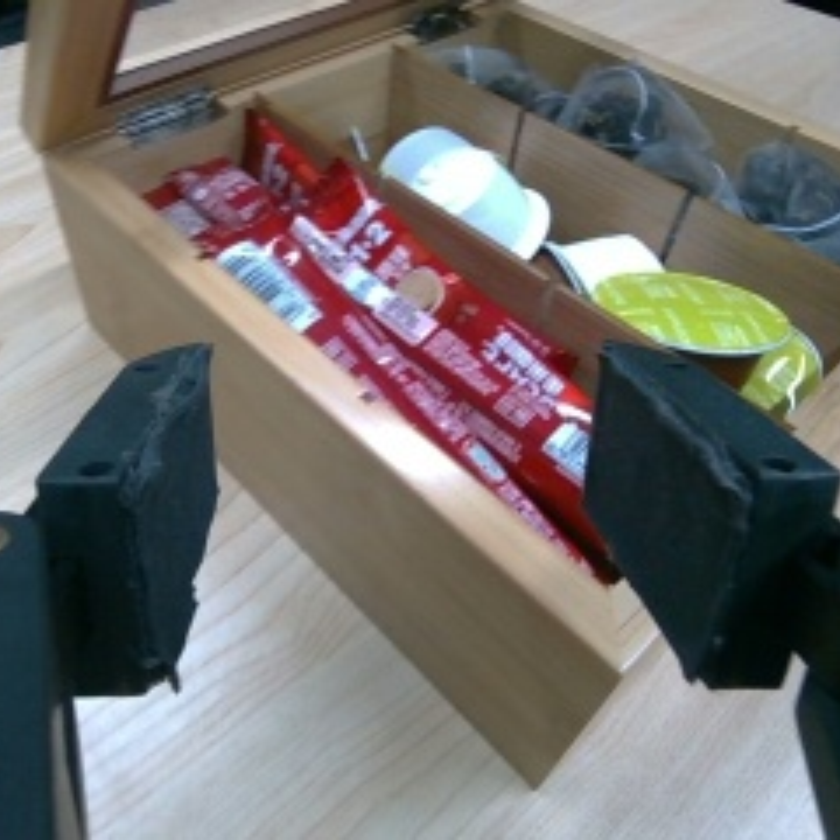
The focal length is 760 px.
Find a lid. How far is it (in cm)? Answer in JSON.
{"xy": [694, 313], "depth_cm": 20.7}
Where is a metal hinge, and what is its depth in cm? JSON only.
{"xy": [180, 113], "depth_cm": 26.6}
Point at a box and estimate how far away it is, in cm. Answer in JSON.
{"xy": [519, 638], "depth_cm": 15.9}
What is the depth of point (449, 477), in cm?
16.4
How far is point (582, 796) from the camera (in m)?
0.19
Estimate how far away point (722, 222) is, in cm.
23.7
